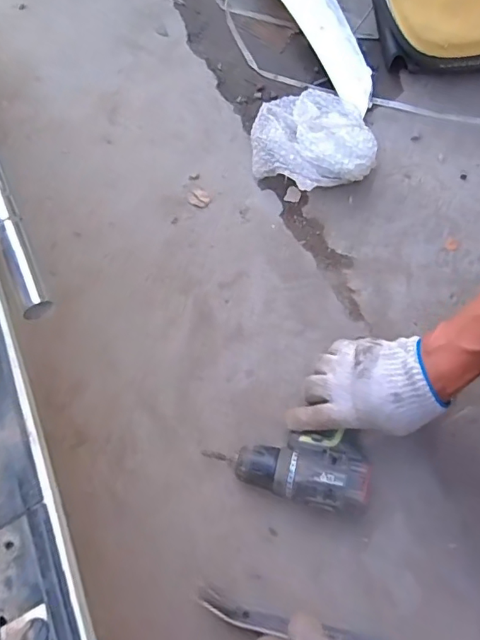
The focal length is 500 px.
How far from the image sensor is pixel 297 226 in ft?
2.216

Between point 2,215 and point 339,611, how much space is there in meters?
0.478

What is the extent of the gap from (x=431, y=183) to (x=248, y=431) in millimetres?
410

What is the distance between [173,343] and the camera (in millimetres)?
647

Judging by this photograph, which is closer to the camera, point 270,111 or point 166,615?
point 166,615

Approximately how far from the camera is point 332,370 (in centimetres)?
55.7

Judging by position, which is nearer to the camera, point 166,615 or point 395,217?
point 166,615

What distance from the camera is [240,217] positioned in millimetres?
685

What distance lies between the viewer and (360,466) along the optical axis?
54.3 cm

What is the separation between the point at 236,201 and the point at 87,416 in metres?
0.320

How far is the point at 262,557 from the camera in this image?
579mm

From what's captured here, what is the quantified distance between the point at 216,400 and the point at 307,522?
0.160 m

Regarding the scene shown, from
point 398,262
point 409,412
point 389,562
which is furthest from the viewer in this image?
point 398,262

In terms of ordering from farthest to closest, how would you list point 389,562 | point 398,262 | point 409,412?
point 398,262
point 389,562
point 409,412

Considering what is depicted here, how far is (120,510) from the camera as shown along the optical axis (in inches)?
23.45

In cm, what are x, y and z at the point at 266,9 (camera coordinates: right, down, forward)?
(4.4, -53.5, 75.8)

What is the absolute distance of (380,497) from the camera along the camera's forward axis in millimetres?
580

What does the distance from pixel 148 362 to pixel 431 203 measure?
1.405ft

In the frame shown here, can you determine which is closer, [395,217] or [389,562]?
[389,562]

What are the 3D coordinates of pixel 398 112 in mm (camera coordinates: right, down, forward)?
(246, -321, 692)

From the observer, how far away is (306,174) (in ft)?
2.112

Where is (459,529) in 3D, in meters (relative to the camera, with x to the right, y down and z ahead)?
(0.238, 0.210, 0.569)

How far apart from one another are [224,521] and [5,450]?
1.075 ft
